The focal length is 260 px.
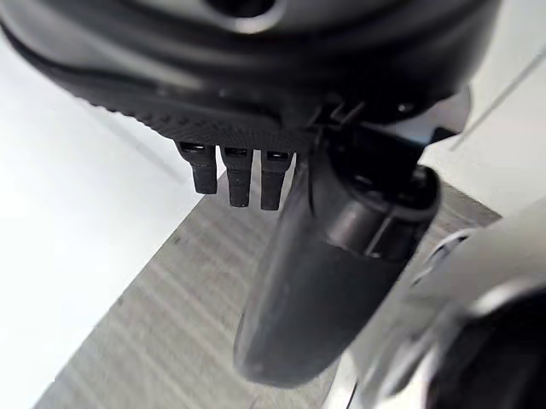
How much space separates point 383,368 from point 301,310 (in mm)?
102

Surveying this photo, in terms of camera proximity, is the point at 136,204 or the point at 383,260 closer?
the point at 383,260

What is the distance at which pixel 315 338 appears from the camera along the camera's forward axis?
76 millimetres

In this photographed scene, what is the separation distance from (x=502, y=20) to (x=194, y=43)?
434 millimetres

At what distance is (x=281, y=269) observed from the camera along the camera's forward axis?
0.226 ft

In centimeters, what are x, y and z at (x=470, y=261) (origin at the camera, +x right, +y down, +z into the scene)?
(8.1, 2.1, 11.3)

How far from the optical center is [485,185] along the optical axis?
0.55m

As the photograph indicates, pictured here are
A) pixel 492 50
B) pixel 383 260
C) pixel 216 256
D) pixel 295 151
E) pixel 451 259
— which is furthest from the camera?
pixel 216 256

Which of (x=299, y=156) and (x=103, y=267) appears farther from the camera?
(x=103, y=267)

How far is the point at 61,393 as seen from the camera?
0.63 meters

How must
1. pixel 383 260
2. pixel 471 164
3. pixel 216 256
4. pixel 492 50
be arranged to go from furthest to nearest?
1. pixel 216 256
2. pixel 471 164
3. pixel 492 50
4. pixel 383 260

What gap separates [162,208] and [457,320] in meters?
0.66

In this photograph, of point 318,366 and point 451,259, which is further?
point 451,259

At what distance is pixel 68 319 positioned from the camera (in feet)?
2.10

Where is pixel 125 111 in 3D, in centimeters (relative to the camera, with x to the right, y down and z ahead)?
(-4.0, -2.6, 6.5)

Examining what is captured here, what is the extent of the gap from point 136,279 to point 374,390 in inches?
27.75

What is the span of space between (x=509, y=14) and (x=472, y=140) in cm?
23.0

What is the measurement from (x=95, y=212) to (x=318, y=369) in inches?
22.50

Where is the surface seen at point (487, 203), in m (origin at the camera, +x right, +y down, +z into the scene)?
(0.460, -0.024, 0.586)

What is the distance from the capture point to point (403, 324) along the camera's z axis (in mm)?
133

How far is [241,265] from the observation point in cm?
64.4

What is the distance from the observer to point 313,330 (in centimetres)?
7.4

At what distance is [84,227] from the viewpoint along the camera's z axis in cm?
51.0
